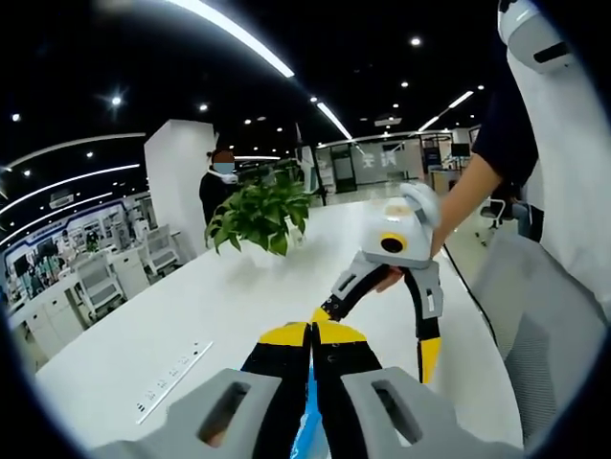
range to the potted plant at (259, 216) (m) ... 0.6
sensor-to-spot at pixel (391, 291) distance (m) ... 0.4
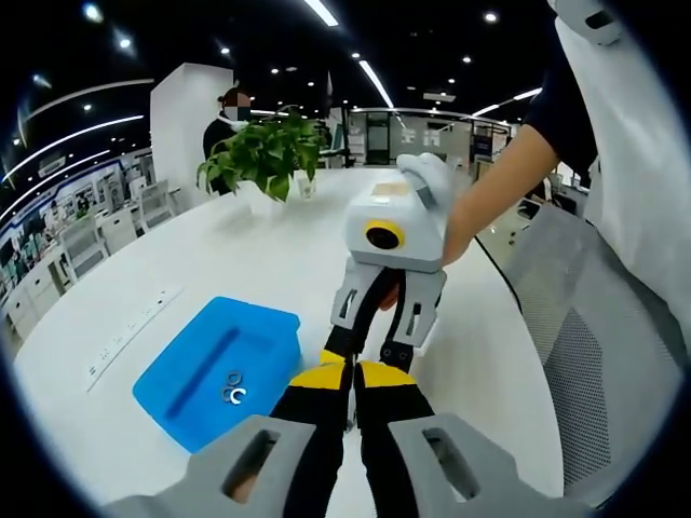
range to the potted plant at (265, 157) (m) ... 0.5
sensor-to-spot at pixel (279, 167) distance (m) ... 0.6
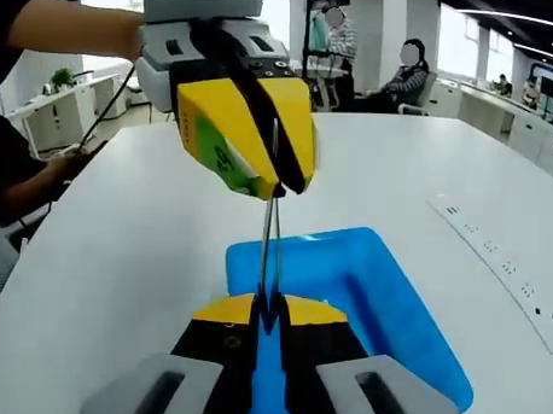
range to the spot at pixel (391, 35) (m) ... 3.1
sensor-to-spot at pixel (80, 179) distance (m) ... 0.4
